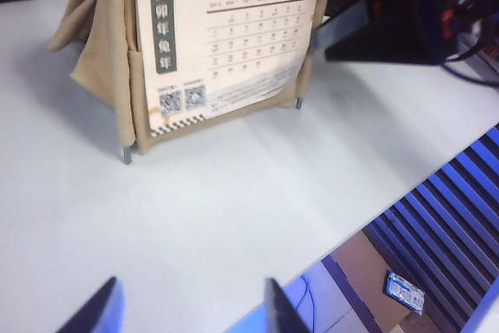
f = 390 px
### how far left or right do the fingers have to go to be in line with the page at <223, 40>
Right 0.1 inches.

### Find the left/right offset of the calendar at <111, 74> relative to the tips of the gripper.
Left 2.7 inches.

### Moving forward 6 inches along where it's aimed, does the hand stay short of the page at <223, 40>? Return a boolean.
True

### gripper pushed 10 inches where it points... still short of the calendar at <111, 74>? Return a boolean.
False

